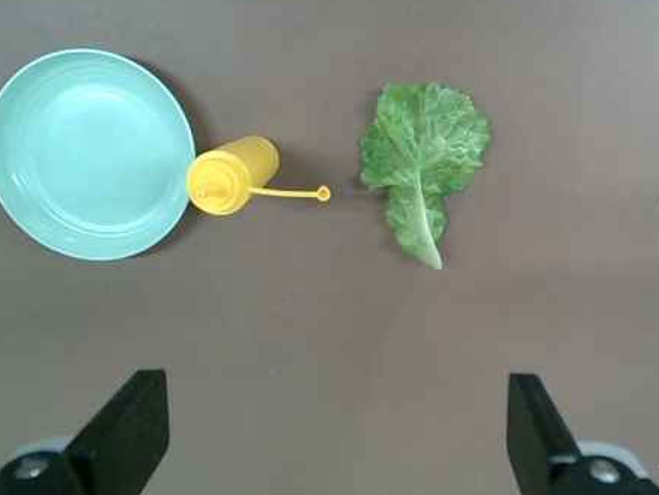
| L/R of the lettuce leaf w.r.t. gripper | right |
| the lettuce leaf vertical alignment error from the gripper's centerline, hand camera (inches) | up: 2 |
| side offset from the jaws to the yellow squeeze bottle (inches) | left: 4 |
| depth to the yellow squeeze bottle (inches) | 16 |
